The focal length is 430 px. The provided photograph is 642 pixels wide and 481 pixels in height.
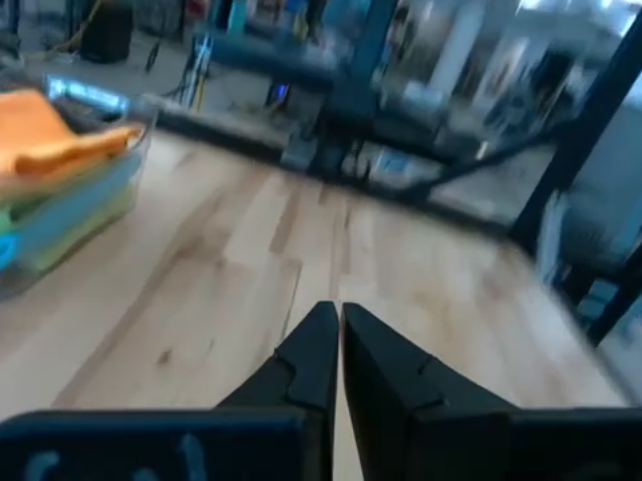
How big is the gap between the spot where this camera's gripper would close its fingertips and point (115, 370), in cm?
22.1

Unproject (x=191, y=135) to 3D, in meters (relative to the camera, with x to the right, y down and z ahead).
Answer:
(-0.185, -0.150, 0.609)

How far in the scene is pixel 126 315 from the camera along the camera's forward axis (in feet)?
1.014

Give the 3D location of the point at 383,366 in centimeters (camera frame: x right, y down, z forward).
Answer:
(1.0, 2.1, 7.1)

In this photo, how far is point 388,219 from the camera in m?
0.562

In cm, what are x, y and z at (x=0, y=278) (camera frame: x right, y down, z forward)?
(-23.2, 2.8, 29.9)

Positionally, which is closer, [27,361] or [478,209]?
[27,361]

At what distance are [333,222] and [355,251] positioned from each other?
0.192 feet

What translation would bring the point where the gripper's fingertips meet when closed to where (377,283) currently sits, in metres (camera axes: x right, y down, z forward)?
(0.051, 0.023, 0.326)

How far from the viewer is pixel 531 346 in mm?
423

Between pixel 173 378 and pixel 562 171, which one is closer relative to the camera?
pixel 173 378

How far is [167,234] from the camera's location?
0.404m

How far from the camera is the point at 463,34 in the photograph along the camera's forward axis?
2.663 meters

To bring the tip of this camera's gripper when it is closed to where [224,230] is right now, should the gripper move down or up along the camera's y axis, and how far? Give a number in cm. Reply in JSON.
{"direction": "up", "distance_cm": 3.0}

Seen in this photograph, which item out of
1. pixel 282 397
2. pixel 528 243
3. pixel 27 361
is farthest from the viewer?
pixel 528 243

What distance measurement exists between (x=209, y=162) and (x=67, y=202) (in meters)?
0.224

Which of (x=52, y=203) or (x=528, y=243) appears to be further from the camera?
(x=528, y=243)

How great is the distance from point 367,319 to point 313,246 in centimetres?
36.7

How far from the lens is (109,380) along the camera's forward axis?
26.4cm

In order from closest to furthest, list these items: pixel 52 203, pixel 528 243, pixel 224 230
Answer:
pixel 52 203 < pixel 224 230 < pixel 528 243

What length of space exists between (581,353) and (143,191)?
1.564ft

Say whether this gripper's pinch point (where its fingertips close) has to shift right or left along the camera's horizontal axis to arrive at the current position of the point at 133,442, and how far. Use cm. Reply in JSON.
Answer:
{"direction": "left", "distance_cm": 2.0}

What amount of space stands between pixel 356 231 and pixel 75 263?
29.8 centimetres

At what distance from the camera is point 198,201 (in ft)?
1.535

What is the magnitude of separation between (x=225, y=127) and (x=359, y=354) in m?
0.640

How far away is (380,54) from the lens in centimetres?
65.7

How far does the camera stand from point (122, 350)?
0.284 m
